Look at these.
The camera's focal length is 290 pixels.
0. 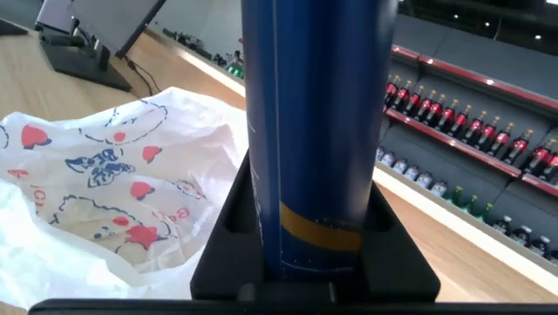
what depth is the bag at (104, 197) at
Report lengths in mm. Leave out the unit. 339
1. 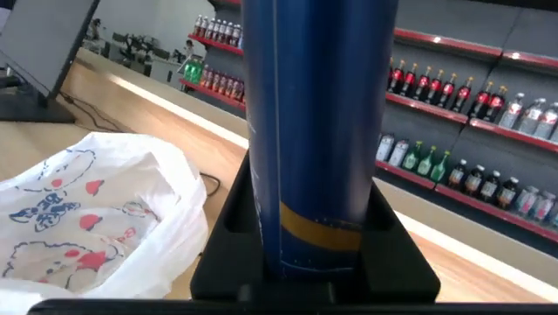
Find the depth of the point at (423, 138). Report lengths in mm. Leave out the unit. 2038
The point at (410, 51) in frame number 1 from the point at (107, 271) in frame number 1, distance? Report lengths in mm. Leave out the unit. 2252
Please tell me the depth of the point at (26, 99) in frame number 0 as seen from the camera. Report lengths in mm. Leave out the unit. 468
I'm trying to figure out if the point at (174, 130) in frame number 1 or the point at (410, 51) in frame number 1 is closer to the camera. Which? point at (174, 130) in frame number 1
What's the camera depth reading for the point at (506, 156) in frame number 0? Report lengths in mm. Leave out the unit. 1681
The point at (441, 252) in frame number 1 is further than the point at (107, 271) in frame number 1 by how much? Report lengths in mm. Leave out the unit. 58
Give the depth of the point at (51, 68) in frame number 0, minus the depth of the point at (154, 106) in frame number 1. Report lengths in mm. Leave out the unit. -148
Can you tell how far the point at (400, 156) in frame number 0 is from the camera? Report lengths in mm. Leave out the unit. 2171
